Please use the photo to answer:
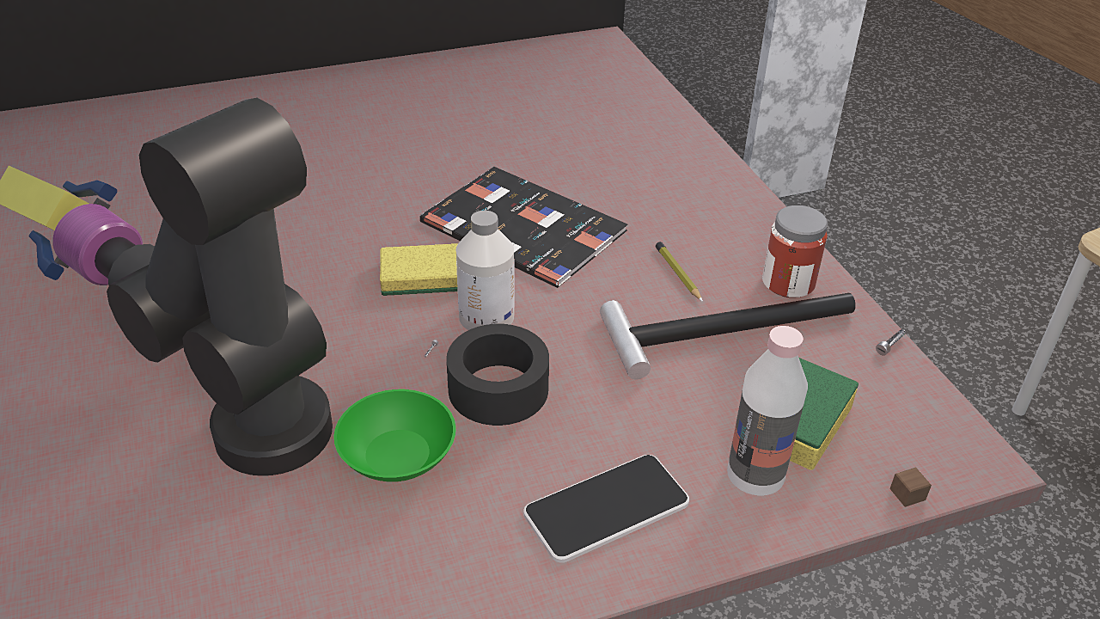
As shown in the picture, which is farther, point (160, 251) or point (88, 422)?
point (88, 422)

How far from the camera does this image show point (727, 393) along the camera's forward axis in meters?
1.153

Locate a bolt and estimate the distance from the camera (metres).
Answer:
[886,346], 1.198 metres

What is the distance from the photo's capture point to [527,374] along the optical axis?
3.610ft

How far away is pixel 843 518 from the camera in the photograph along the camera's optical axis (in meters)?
1.021

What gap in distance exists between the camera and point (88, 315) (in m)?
1.233

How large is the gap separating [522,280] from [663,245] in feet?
0.634

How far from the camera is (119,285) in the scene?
104.2cm

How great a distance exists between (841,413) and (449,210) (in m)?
0.592

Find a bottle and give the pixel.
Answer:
(768, 415)

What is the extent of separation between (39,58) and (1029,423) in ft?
6.690

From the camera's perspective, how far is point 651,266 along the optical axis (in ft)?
4.359

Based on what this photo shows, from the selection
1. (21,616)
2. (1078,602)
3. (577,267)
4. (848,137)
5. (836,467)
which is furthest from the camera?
(848,137)

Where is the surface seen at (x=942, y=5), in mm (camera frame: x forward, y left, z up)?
(3961, -1497, 1160)

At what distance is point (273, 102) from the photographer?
5.367ft

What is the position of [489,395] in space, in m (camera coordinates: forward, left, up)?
(1.081, 0.063, -0.090)

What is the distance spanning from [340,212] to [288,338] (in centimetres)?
45.1

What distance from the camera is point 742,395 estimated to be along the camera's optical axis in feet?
3.252

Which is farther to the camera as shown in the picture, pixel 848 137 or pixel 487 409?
pixel 848 137
